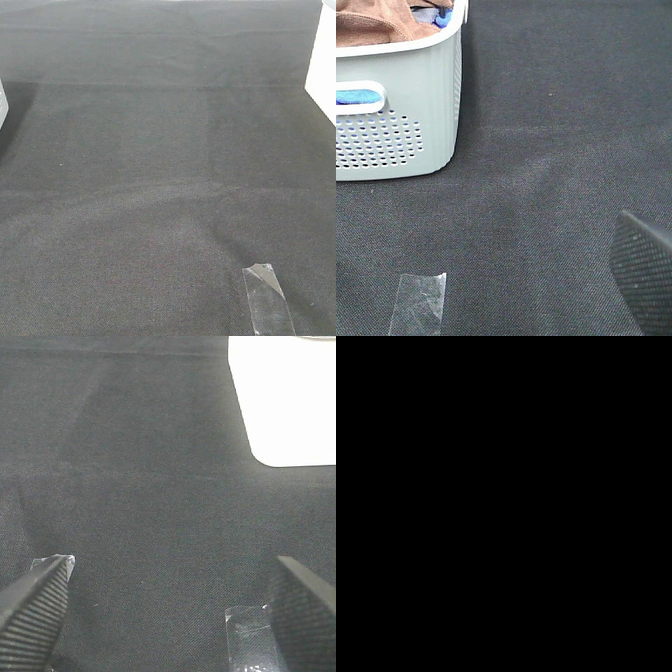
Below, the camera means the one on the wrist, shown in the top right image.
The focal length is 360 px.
Measured from the camera, the pale grey perforated plastic basket near x=353, y=136 is 14.2 inches away.
The sideways correction needed to align the end effector with the pale grey perforated plastic basket near x=353, y=136 is 4.4 inches left.
